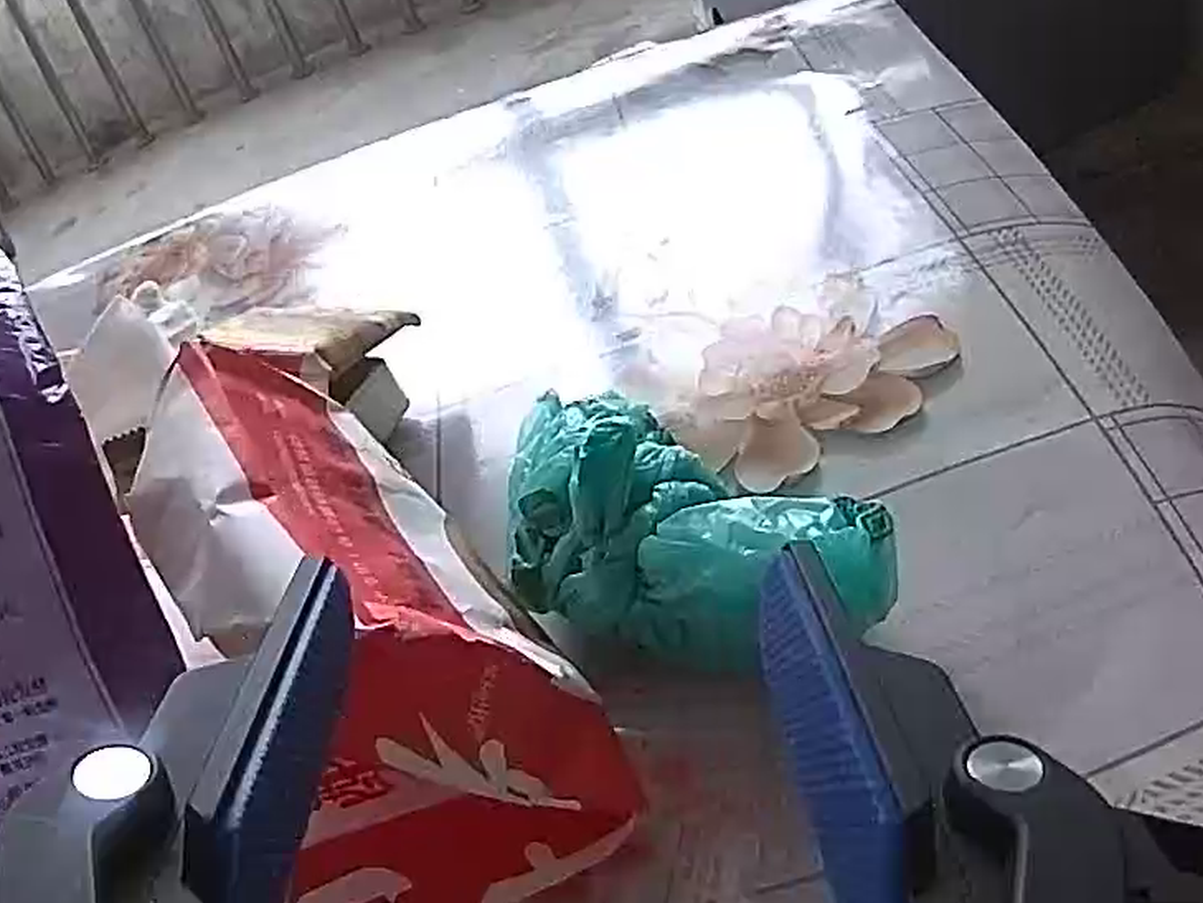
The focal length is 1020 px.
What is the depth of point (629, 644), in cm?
25.5
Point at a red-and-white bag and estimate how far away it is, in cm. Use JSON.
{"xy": [481, 778], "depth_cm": 18.4}
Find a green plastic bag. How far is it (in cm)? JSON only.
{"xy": [637, 547], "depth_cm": 23.0}
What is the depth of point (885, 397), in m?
0.299
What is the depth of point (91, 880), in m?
0.059
